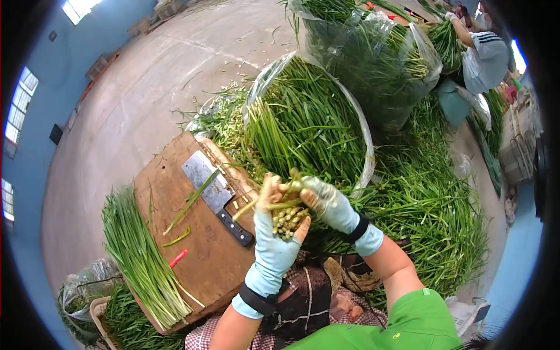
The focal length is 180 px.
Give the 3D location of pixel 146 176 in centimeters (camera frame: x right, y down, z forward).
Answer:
(-40.1, -0.1, 45.4)

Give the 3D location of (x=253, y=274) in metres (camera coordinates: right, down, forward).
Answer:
(-0.033, 0.147, 0.241)

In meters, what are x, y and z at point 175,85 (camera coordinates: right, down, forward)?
(-0.802, -0.735, 1.136)

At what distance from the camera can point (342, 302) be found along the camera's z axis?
1.049ft

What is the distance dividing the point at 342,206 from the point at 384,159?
23.34 inches

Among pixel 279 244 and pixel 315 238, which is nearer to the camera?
pixel 279 244

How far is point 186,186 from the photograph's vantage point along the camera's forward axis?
1.385 feet

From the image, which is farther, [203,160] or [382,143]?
[382,143]

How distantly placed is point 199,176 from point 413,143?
93.7 cm

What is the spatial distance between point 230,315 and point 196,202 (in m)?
0.271

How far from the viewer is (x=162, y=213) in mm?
408

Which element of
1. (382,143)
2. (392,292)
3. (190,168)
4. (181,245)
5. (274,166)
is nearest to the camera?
(392,292)

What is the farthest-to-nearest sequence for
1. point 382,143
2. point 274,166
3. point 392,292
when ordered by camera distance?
point 382,143 > point 274,166 > point 392,292

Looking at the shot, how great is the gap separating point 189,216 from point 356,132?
607 millimetres

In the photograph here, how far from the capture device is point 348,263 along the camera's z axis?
0.500 m

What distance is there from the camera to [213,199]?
39.2 cm

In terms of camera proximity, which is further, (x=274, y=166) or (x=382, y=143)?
(x=382, y=143)

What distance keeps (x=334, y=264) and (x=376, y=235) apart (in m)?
0.241

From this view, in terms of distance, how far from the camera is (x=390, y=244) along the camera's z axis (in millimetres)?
271

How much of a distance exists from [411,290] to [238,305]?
283 mm

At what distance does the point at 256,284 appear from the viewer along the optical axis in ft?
0.755

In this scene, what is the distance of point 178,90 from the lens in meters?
1.100

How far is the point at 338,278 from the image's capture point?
0.386 meters
